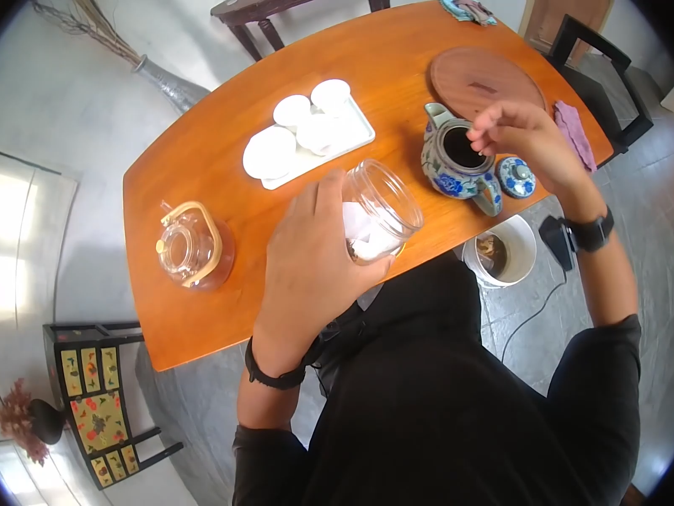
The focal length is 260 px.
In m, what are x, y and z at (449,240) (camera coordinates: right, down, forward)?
(0.168, -0.019, 0.361)

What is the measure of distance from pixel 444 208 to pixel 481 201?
5.8cm

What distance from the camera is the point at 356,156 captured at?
1.338 feet

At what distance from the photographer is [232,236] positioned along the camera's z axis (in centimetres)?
42.0

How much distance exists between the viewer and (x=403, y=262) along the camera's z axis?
0.371 metres

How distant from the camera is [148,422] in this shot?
49.90 inches

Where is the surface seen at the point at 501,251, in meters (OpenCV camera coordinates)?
(0.716, -0.010, 0.966)

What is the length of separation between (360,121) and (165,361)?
2.069ft

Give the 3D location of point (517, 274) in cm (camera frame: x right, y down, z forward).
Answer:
(74.5, 8.4, 87.9)

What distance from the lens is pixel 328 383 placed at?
55.9cm

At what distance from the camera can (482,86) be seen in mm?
354

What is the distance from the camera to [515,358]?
2.964 ft

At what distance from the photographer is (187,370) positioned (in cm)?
125.8

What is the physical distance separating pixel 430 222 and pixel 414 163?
0.099m

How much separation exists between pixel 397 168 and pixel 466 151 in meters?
0.125

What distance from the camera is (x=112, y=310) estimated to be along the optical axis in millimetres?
1045
